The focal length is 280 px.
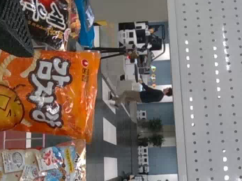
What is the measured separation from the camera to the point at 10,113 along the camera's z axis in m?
0.457

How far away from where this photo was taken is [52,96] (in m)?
0.469

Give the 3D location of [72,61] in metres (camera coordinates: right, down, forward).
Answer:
(-0.083, -0.050, 0.494)

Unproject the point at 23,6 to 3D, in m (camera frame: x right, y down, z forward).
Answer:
(-0.162, -0.140, 0.489)

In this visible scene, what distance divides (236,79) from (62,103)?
0.312 metres

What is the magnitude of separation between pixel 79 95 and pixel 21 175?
0.160 m

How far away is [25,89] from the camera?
455 millimetres

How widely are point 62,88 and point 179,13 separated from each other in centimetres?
26.7

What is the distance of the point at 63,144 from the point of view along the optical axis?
471mm

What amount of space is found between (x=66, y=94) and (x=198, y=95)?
234 mm

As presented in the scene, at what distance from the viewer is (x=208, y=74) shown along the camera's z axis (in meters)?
0.503

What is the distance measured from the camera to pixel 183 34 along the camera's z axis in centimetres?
53.1

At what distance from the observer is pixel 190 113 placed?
48.7 centimetres

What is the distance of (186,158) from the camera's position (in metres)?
0.465
